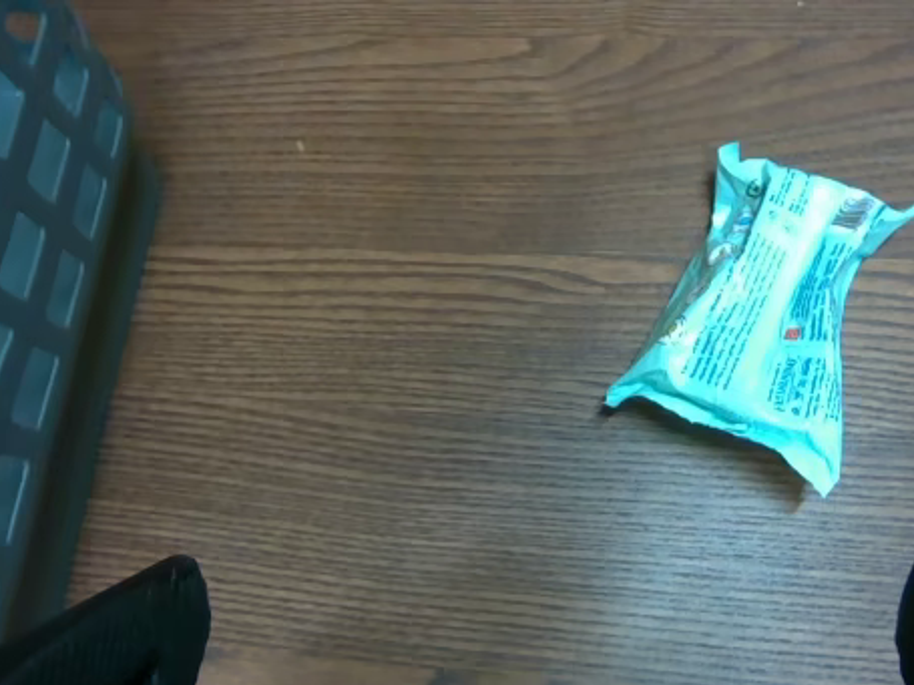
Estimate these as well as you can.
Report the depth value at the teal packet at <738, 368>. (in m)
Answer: 0.220m
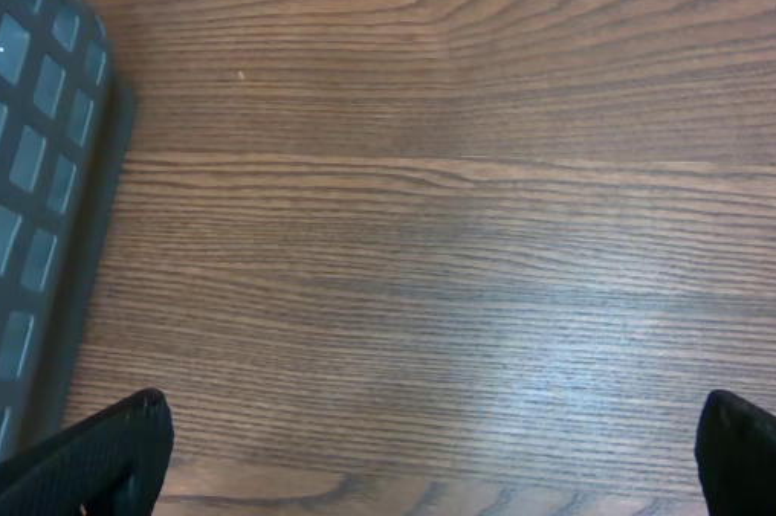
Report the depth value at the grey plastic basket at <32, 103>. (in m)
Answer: 0.202m
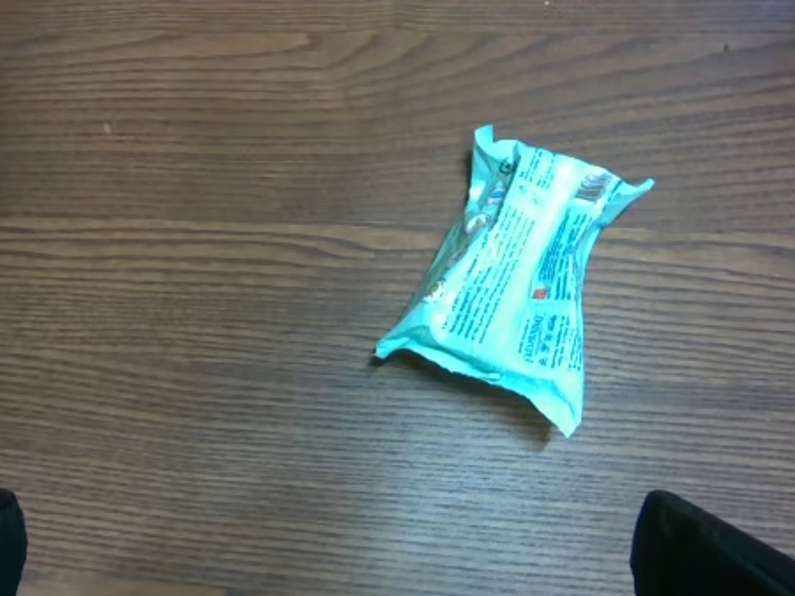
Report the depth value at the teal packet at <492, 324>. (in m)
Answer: 0.220m
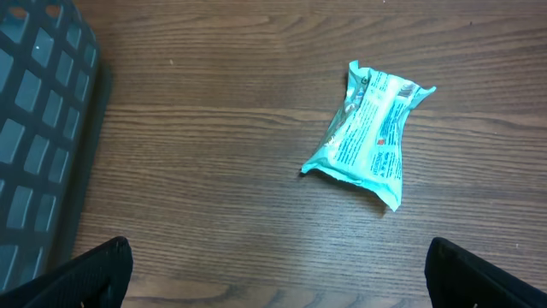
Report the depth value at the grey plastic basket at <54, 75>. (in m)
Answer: 0.202m
